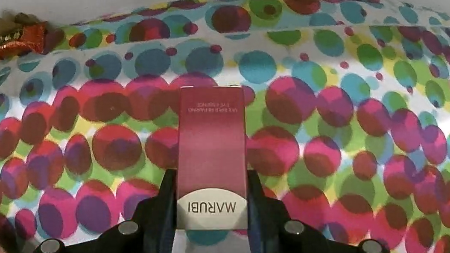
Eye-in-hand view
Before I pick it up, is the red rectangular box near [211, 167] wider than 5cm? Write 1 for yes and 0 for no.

0

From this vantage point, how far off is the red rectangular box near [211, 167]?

I'd say 9.9cm.

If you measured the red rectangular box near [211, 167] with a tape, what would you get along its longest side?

That's around 5.8cm.

